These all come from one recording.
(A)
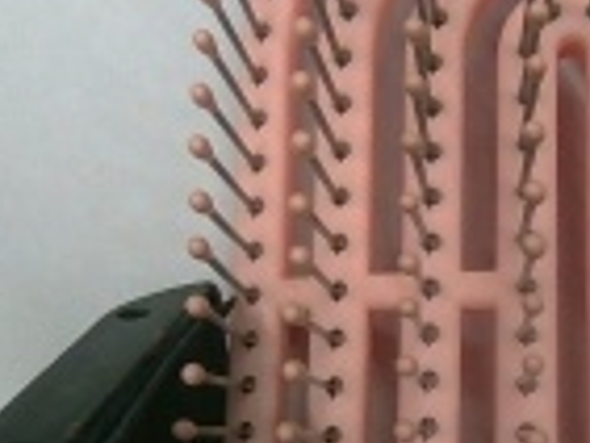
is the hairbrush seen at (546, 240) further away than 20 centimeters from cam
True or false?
False
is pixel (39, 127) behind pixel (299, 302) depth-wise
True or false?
True
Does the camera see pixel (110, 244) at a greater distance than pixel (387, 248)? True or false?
True
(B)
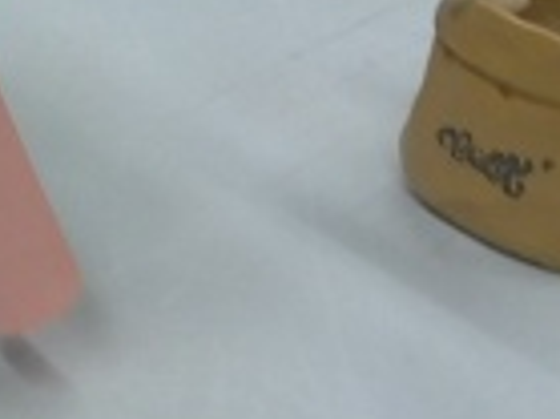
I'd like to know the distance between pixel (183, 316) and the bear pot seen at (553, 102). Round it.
12 centimeters
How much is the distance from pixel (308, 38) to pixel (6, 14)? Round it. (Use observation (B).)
14 centimeters
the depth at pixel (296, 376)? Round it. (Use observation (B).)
23 centimeters
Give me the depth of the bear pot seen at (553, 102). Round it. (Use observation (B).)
23 centimeters
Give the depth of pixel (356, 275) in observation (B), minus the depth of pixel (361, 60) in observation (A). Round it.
18 centimeters
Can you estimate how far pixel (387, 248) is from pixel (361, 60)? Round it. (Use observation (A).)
2 centimeters
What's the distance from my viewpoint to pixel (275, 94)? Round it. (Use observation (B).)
35 centimeters
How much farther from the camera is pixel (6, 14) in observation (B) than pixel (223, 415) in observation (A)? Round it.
33 centimeters
